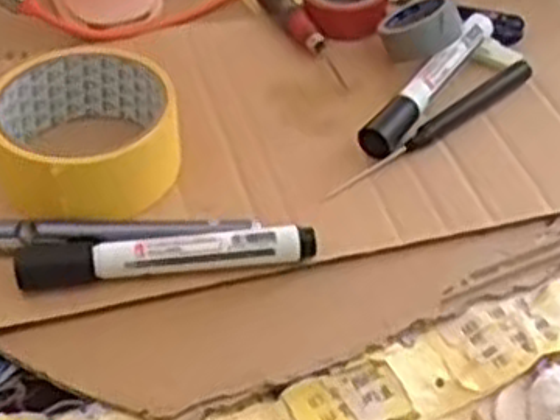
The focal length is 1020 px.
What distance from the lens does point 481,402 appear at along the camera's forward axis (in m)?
0.426

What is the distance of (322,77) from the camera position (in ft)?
1.854

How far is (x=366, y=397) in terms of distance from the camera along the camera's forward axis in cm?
41.8

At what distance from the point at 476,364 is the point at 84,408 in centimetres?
16.5

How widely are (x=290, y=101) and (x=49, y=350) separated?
0.191 metres

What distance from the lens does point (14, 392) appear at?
0.426m

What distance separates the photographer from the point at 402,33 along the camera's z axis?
0.565m

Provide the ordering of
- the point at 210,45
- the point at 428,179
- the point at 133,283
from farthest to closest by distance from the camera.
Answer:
the point at 210,45 → the point at 428,179 → the point at 133,283

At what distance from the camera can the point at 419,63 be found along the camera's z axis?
562 millimetres

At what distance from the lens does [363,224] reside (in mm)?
481

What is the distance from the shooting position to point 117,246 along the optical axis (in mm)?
450

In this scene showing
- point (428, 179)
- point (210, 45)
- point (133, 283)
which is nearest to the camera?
point (133, 283)

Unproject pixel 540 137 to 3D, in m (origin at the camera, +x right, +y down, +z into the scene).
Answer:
(0.136, -0.038, 0.532)

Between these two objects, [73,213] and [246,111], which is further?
[246,111]

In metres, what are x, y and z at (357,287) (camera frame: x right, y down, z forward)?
(0.035, 0.035, 0.463)

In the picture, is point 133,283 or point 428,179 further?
point 428,179

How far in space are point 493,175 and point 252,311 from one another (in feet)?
0.472

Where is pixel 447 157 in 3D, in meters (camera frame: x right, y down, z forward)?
(0.085, -0.027, 0.520)

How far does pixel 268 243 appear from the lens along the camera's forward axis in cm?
45.6

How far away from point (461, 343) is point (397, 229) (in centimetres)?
6.6

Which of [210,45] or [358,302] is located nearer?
[358,302]

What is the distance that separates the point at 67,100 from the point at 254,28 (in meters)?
0.130
